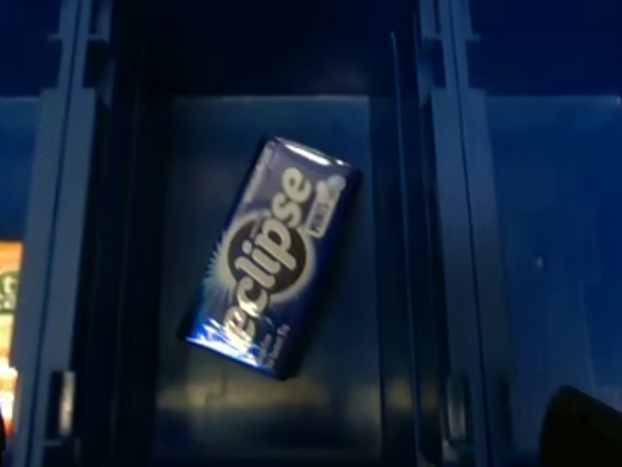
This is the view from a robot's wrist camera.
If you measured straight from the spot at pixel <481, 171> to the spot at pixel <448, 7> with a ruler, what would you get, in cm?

About 4.7 cm apart.

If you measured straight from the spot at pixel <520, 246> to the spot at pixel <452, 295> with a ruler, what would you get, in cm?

About 9.7 cm apart.

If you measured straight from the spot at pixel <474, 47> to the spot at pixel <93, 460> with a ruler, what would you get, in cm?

About 14.5 cm apart.

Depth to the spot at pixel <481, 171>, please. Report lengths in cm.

The camera is 14.0 cm from the spot at pixel <481, 171>.

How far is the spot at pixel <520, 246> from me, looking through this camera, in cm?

About 21.8 cm.

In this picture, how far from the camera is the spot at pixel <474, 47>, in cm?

Roughly 15.2 cm.

